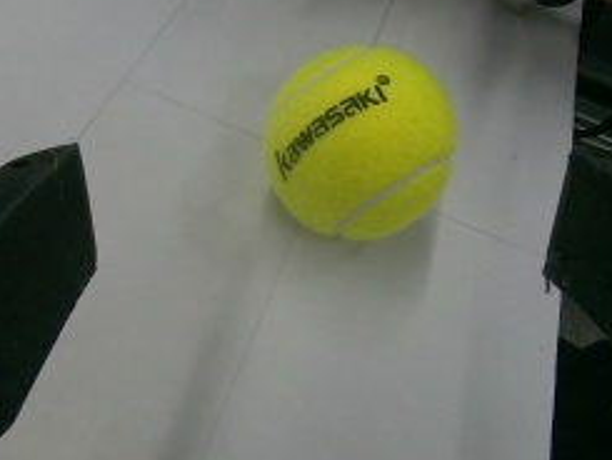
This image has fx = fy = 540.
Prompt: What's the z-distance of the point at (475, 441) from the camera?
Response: 18.4 cm

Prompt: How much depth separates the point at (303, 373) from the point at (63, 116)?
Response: 2.9 cm

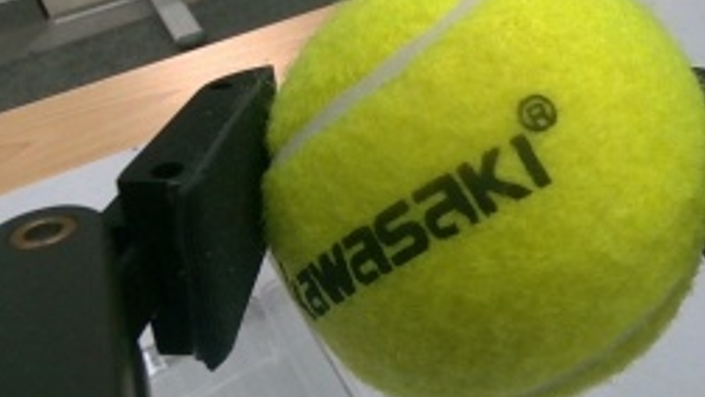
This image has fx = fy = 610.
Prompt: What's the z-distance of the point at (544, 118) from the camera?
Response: 7.3 cm

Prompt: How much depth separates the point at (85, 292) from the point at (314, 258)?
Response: 2.2 cm

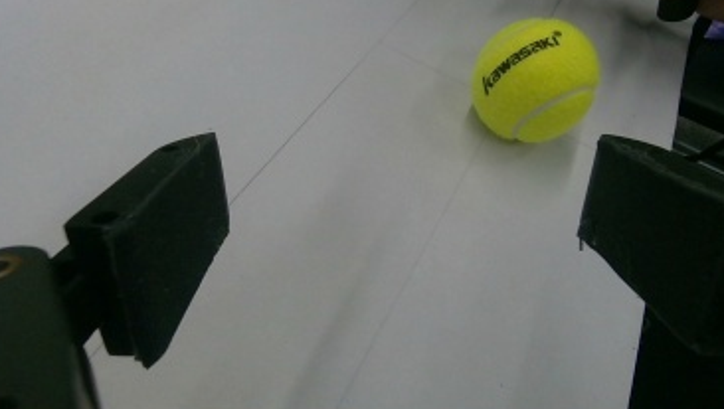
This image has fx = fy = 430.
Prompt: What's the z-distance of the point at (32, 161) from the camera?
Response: 20.8 cm

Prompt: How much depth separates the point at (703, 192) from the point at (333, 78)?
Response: 19.6 cm

